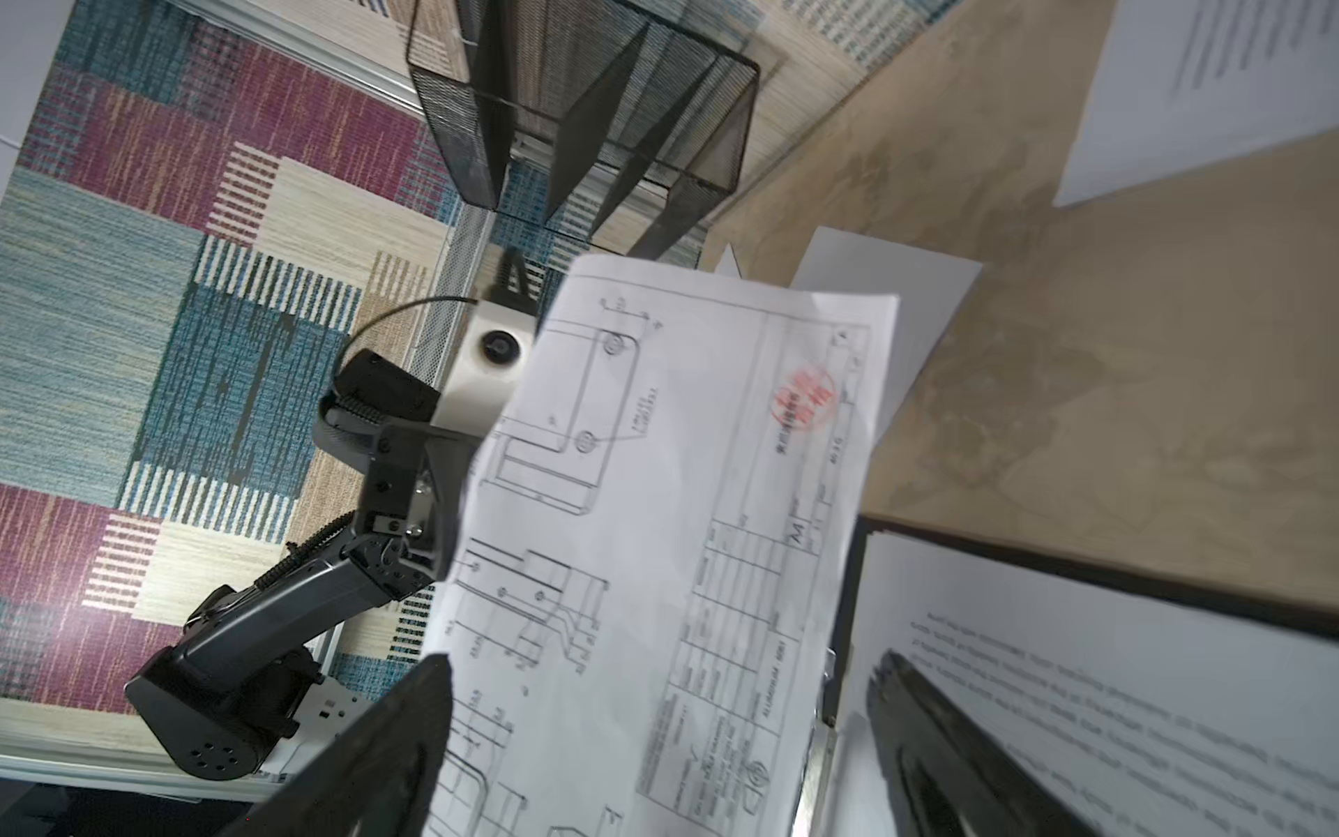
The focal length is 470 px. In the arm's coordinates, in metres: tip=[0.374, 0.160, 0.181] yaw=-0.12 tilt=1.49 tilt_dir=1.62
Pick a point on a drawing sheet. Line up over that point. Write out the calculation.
Drawing sheet: pixel (634, 602)
Where the gripper would land: (1171, 792)
Error right in the picture ≈ -0.042 m
Error up in the picture ≈ 0.043 m
Picture right, in the arm's axes = (cos(yaw), sin(yaw)) = (cos(-0.12), sin(-0.12)) = (0.993, -0.120)
Picture up, in the arm's axes = (-sin(yaw), cos(yaw)) = (0.120, 0.993)
Move = error right × picture right + error up × picture up = -0.042 × (0.993, -0.120) + 0.043 × (0.120, 0.993) = (-0.037, 0.048) m
Goal = tip + move = (0.374, 0.160) + (-0.037, 0.048) = (0.337, 0.208) m
Length of the move = √((-0.037)² + 0.048²) = 0.061 m
Lined up before moving (within 0.02 m)? 0.061 ≥ 0.02, so no
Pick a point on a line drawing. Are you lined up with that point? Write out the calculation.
Line drawing: pixel (555, 446)
Where the gripper would land: (1171, 792)
Error right in the picture ≈ -0.031 m
Error up in the picture ≈ 0.086 m
Picture right, in the arm's axes = (cos(yaw), sin(yaw)) = (cos(-0.12), sin(-0.12)) = (0.993, -0.120)
Picture up, in the arm's axes = (-sin(yaw), cos(yaw)) = (0.120, 0.993)
Move = error right × picture right + error up × picture up = -0.031 × (0.993, -0.120) + 0.086 × (0.120, 0.993) = (-0.020, 0.089) m
Goal = tip + move = (0.374, 0.160) + (-0.020, 0.089) = (0.354, 0.249) m
Length of the move = √((-0.020)² + 0.089²) = 0.091 m
Lined up (within 0.02 m)? 0.091 ≥ 0.02, so no
